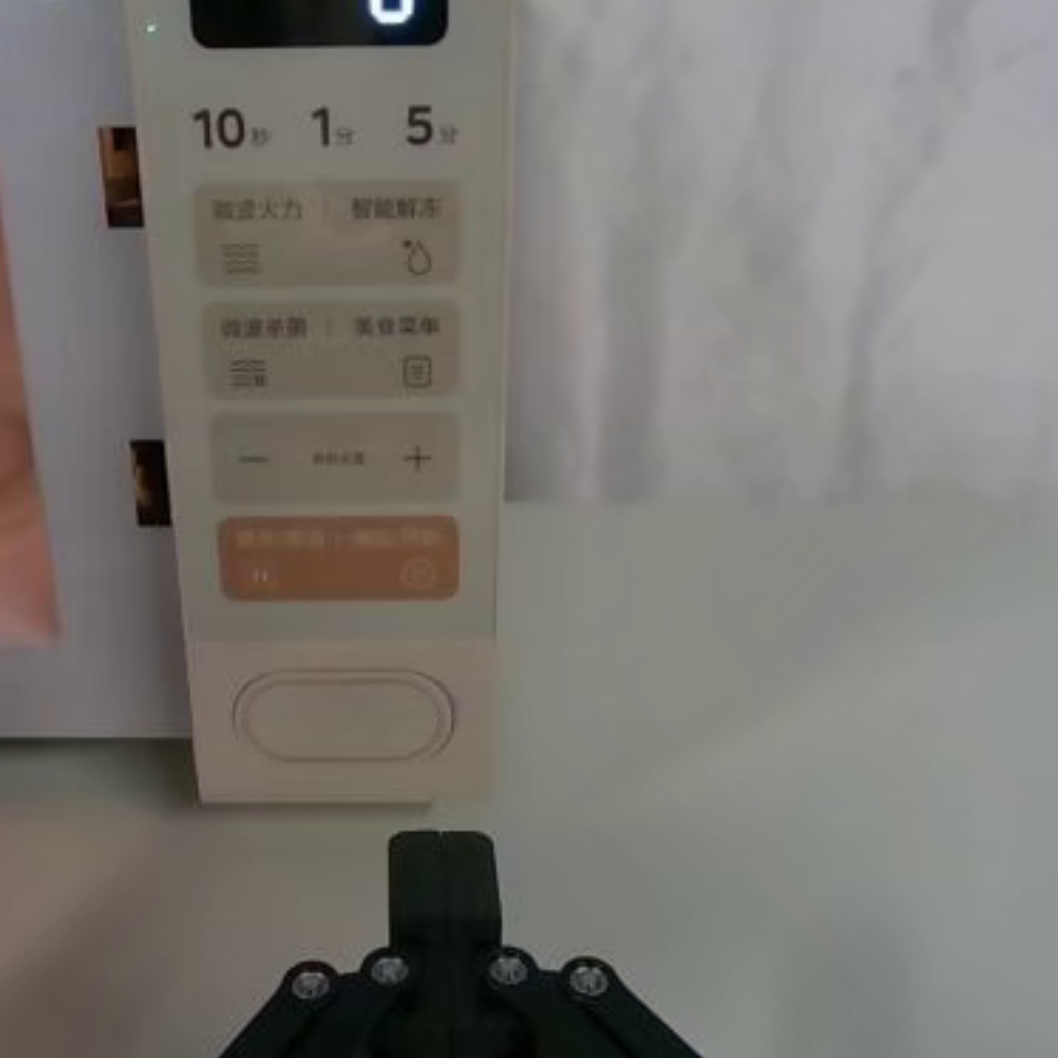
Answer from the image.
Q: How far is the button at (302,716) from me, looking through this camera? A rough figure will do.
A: 0.29 m
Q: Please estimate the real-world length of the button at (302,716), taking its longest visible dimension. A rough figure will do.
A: 0.06 m
